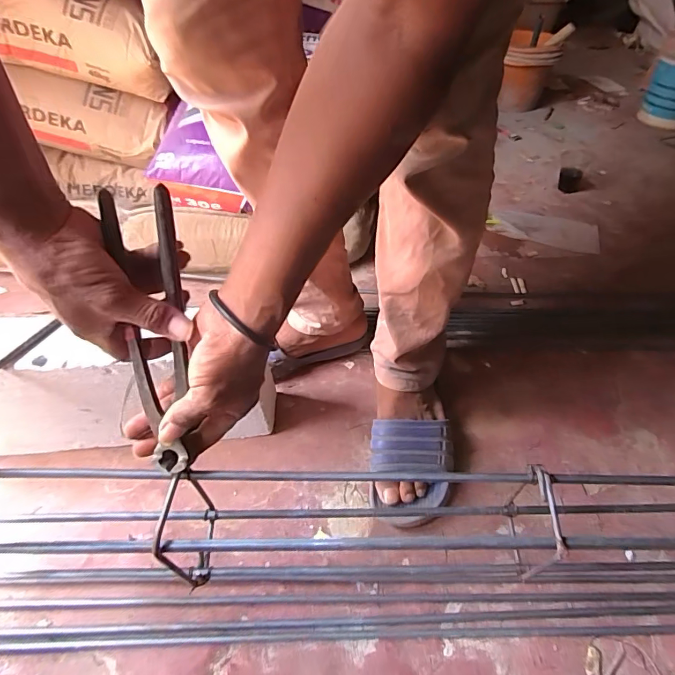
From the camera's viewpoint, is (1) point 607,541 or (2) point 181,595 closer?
(1) point 607,541

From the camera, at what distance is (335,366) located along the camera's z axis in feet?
2.347

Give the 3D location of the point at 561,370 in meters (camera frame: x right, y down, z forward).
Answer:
(0.382, 0.054, 0.691)

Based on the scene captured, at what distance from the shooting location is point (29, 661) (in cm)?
51.4

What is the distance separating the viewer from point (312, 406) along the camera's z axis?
2.209ft

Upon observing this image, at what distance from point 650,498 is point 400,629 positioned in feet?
1.182

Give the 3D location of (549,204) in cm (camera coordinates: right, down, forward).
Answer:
(55.2, -34.7, 102.8)

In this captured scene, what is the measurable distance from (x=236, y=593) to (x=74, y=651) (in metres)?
0.171

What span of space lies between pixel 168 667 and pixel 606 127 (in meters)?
1.781

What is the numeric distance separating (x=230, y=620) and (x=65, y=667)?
0.169 metres

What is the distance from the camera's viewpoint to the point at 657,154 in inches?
45.92

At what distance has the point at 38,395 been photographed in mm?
545

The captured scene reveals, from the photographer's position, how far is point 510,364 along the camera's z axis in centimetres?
71.0

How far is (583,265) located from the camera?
0.860 m

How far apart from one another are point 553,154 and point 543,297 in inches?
25.41

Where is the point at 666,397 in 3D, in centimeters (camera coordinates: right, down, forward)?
(53.4, 9.6, 64.4)

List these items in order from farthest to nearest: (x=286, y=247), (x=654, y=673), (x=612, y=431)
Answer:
1. (x=612, y=431)
2. (x=654, y=673)
3. (x=286, y=247)

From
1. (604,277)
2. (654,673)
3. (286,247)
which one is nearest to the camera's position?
(286,247)

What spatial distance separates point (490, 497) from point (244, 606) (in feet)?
1.040

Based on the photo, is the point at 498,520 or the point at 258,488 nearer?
the point at 498,520

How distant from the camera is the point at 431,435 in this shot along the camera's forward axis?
1.862 feet

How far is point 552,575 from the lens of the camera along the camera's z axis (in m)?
0.497

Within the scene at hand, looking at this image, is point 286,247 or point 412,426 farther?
point 412,426
